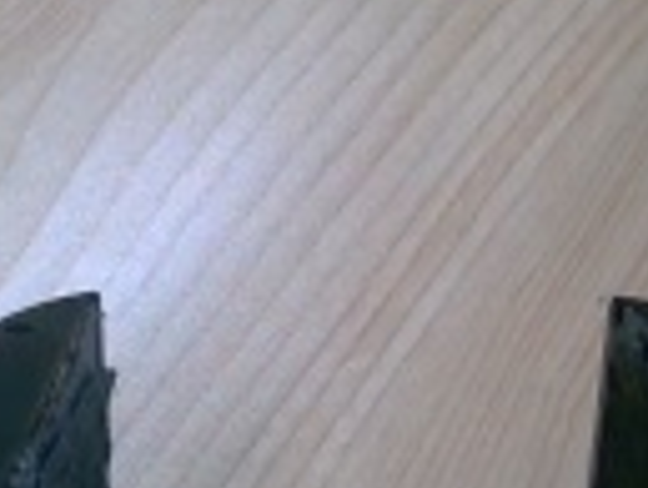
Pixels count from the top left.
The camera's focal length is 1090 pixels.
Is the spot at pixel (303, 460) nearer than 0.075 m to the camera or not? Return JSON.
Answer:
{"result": false}
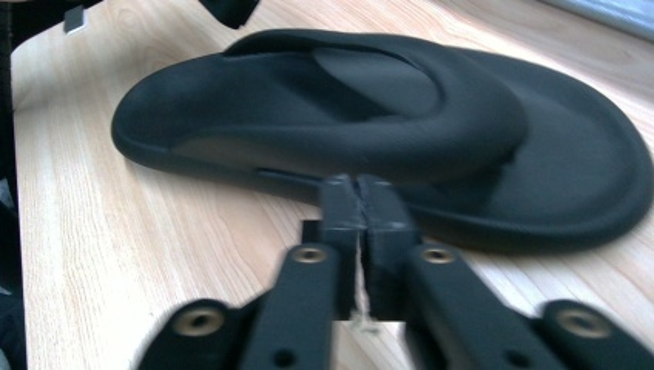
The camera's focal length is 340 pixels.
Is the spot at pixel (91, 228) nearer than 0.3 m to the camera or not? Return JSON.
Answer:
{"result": true}
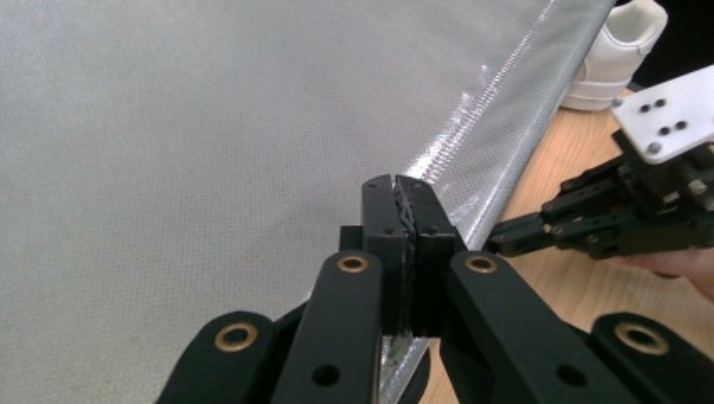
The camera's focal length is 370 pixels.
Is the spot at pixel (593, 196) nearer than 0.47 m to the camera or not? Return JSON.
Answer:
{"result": true}
